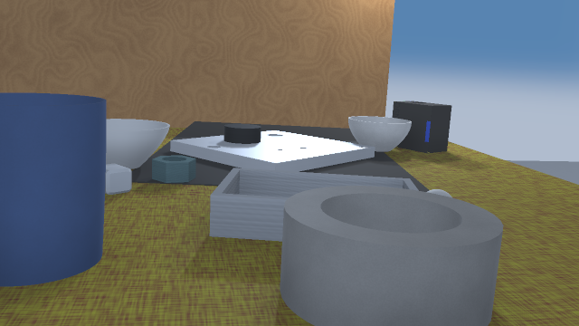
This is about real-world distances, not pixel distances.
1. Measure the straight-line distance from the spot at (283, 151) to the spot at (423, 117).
25.6 cm
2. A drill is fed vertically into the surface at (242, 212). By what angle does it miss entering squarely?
90°
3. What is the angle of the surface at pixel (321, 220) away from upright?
90°
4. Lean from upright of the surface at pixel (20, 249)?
3°
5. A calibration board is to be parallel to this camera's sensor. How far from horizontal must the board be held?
79°
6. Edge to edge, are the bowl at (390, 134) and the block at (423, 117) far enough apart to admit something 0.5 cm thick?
yep
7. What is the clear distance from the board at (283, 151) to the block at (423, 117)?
10.8 cm
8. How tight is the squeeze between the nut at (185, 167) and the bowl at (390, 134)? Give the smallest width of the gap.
29.3 cm
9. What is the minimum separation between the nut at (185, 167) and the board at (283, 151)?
7.3 cm
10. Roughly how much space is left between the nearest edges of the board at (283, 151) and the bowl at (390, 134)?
2.4 cm
